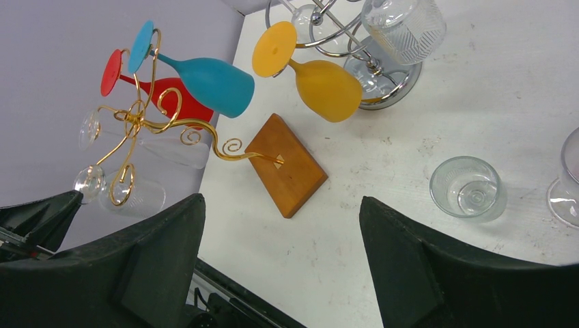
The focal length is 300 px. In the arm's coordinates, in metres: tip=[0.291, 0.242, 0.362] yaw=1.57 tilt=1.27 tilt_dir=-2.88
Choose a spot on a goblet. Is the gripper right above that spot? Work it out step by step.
Goblet: at (561, 213)
Going straight down, the gripper lands at: (452, 235)
Error right in the picture ~ 0.119 m
Error up in the picture ~ 0.019 m
Picture right, in the arm's axes = (cos(yaw), sin(yaw)) = (cos(1.57), sin(1.57)) = (0.001, 1.000)
Picture up, in the arm's axes = (-sin(yaw), cos(yaw)) = (-1.000, 0.001)
Move = error right * picture right + error up * picture up = 0.119 * (0.001, 1.000) + 0.019 * (-1.000, 0.001) = (-0.019, 0.119) m
New position = tip + move = (0.291, 0.242) + (-0.019, 0.119) = (0.272, 0.361) m
Distance to move = sqrt((-0.019)**2 + 0.119**2) = 0.121 m
Lined up (within 0.02 m)? 0.121 >= 0.02, so no
